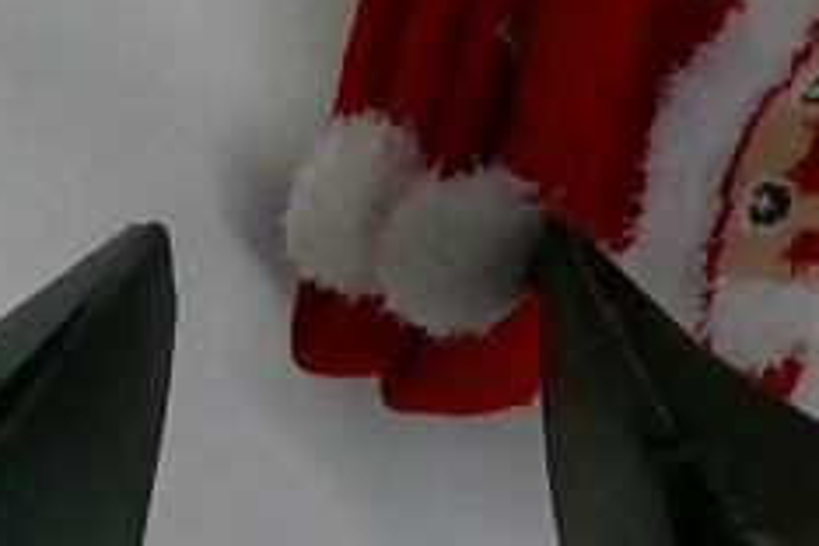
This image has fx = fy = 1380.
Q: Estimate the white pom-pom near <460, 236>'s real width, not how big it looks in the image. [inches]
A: 0.6 inches
